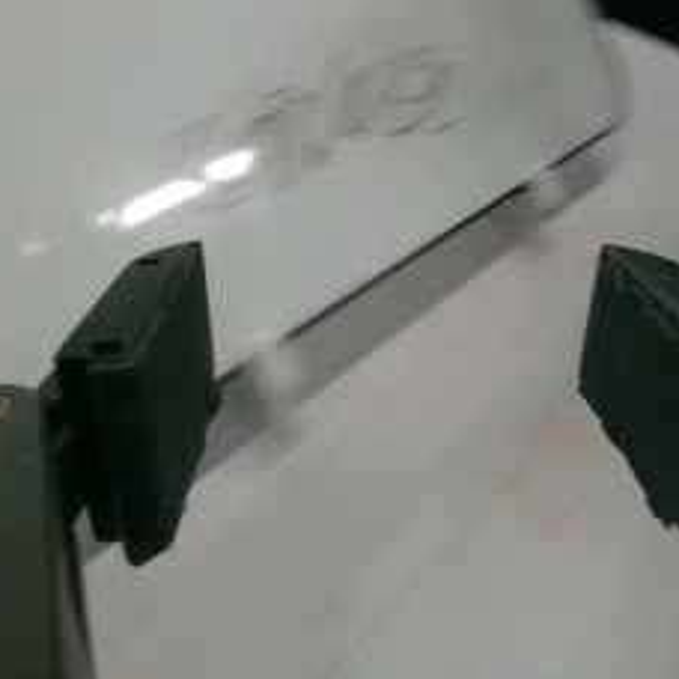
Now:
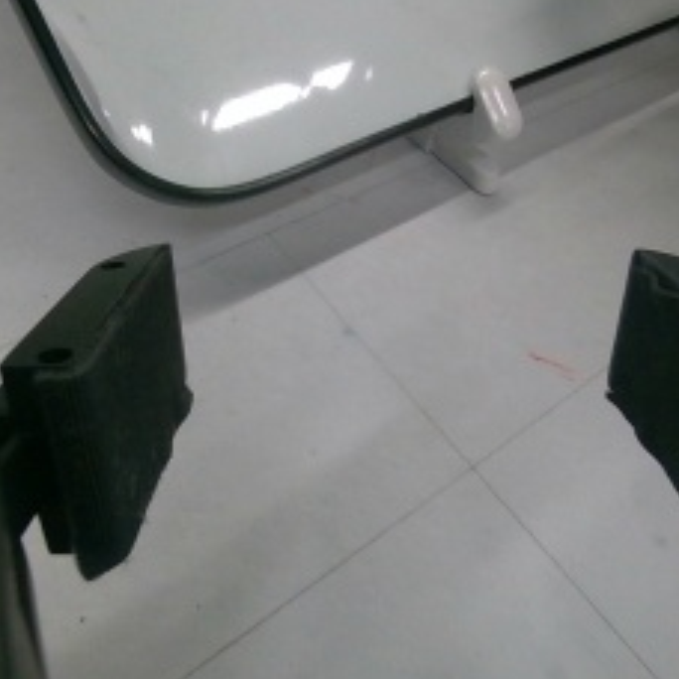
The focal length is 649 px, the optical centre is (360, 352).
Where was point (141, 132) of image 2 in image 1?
out of view
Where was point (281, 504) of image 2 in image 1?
out of view
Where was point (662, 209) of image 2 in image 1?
[451, 414]
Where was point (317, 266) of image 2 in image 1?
hidden
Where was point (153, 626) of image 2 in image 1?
out of view
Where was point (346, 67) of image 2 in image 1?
hidden
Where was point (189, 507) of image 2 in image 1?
out of view
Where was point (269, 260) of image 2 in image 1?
hidden
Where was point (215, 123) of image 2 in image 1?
hidden
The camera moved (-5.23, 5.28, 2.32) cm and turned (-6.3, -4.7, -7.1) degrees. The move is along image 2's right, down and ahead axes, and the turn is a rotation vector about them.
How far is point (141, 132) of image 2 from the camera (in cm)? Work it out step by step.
Match in image 1: out of view, so can't triangulate
Estimated depth ≈ 15.0 cm
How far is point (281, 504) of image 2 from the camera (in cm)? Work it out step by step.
Match in image 1: out of view, so can't triangulate
Estimated depth ≈ 14.9 cm
